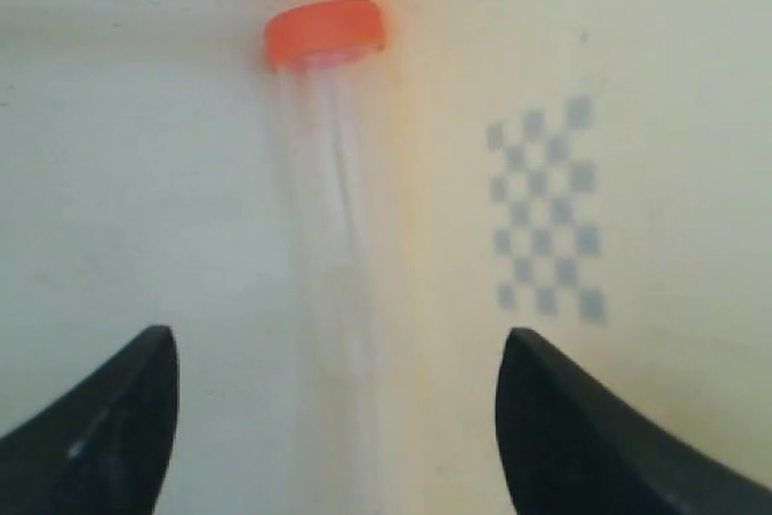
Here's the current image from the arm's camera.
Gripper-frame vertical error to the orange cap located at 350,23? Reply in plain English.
The TCP, moving up or down in the gripper frame to center on the orange cap located at 350,23, needs to go 5.5 cm up.

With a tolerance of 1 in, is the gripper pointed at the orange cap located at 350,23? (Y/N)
N.

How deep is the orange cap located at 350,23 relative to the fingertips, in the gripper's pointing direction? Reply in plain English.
Only counting the approach direction, the orange cap located at 350,23 is forward of the fingertip plane by 9.3 cm.

